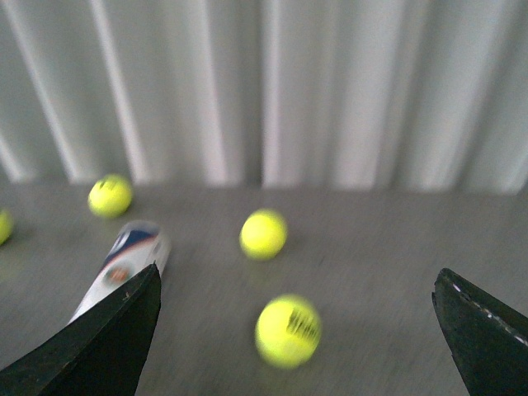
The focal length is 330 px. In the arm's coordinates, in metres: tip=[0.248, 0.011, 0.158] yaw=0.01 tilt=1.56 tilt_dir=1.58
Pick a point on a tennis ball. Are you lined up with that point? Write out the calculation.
Tennis ball: at (289, 323)
Spot straight below the gripper: below the picture
Gap right in the picture ≈ 0.007 m
Gap up in the picture ≈ 0.145 m
Picture right, in the arm's axes = (cos(yaw), sin(yaw)) = (cos(0.01), sin(0.01)) = (1.000, 0.010)
Picture up, in the arm's axes = (-sin(yaw), cos(yaw)) = (-0.010, 1.000)
Move = gap right * picture right + gap up * picture up = 0.007 * (1.000, 0.010) + 0.145 * (-0.010, 1.000) = (0.006, 0.145) m
New position = tip + move = (0.248, 0.011) + (0.006, 0.145) = (0.254, 0.156) m
Length of the move = sqrt(0.006^2 + 0.145^2) = 0.145 m
Lined up (within 0.02 m)? 0.145 >= 0.02, so no
